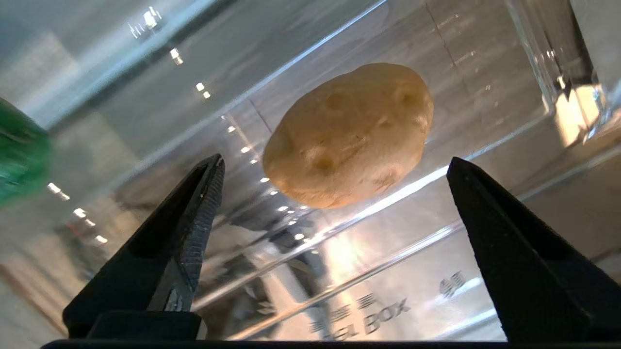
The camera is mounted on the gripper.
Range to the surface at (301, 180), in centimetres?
15.0 cm

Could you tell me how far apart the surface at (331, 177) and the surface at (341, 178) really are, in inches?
0.2 in

